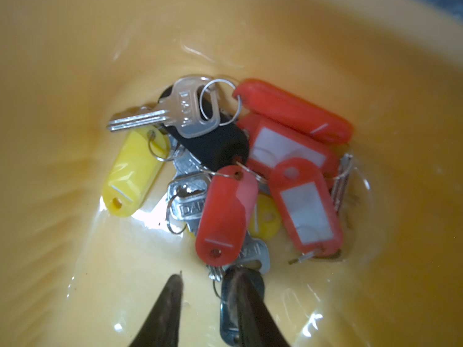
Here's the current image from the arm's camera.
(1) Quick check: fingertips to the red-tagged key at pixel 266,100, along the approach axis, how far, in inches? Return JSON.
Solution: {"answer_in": 1.2}
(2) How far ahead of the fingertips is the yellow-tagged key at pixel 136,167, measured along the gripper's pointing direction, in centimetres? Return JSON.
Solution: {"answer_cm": 2.6}
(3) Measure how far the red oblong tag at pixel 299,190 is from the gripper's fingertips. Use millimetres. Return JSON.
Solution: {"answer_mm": 55}
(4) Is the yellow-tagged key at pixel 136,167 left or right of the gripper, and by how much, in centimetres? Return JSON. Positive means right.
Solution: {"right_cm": -3.6}
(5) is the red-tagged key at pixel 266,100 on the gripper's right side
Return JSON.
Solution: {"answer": true}
